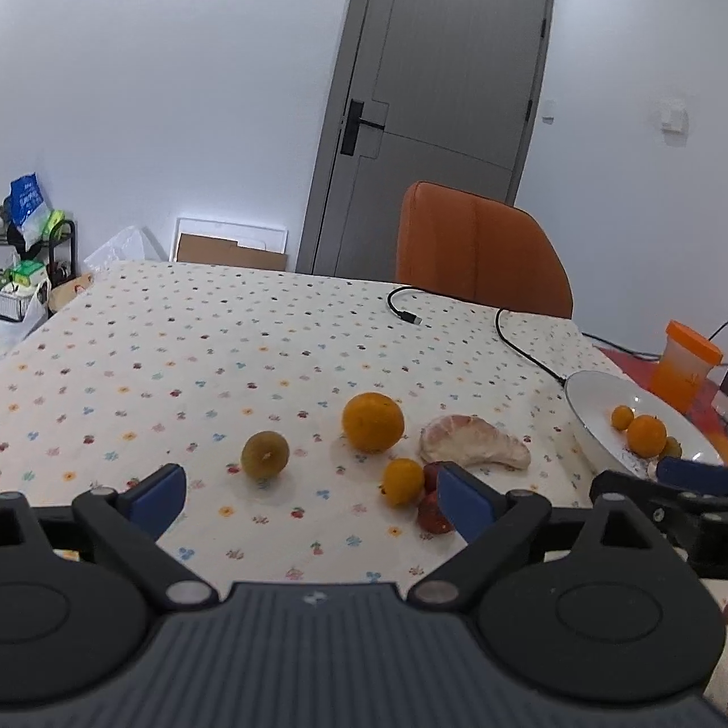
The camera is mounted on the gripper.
Cutting the print down the middle and keeping only the right piece, would you still have most of the peeled pomelo wedge?
A) yes
B) no

A

A sideways reach starts at the peeled pomelo wedge and ends at the yellow-green fruit at x=265, y=455. Which image direction is that, left or right?
A) left
B) right

A

